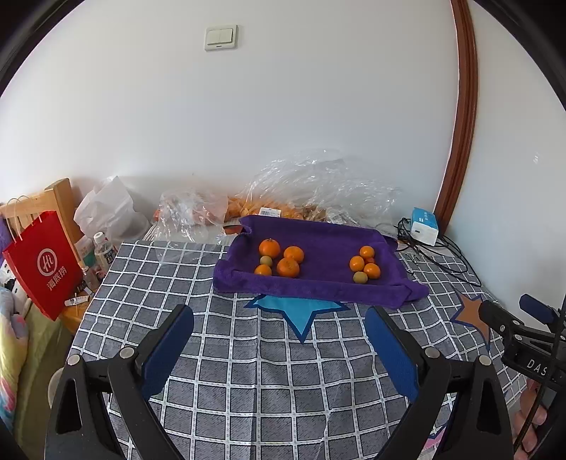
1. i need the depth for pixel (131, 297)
around 32.0 cm
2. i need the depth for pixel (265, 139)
around 55.3 cm
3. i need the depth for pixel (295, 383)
around 24.1 cm
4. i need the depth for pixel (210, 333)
around 29.2 cm
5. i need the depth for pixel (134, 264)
around 38.8 cm
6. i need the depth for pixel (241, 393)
around 22.3 cm
